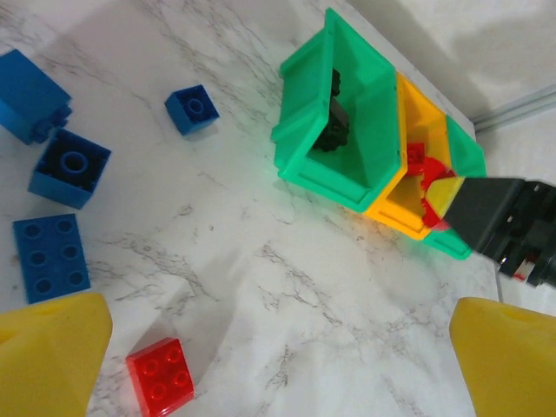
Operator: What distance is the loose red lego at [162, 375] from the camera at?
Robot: Somewhere near 21.7 centimeters.
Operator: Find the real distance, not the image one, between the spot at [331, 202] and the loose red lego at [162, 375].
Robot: Best guess: 25.3 centimeters.
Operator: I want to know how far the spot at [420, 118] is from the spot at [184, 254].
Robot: It comes to 38.0 centimeters.
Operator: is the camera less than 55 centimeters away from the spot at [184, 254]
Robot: Yes
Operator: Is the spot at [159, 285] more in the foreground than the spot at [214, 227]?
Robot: Yes
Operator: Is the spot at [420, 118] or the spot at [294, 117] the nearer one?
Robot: It's the spot at [294, 117].
